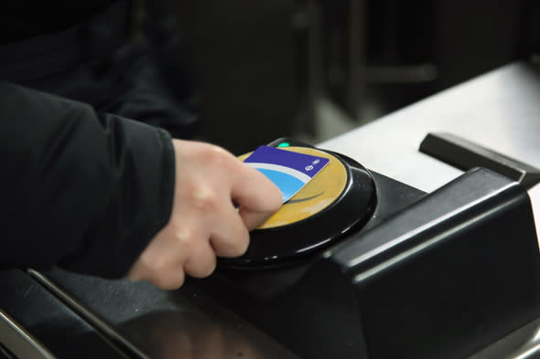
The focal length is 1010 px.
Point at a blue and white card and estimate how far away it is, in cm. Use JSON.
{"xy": [286, 168], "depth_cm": 68.9}
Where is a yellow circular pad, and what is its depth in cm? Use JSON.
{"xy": [310, 191], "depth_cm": 66.1}
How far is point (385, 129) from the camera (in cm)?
85.0
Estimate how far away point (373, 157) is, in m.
0.80
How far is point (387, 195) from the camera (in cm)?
66.6
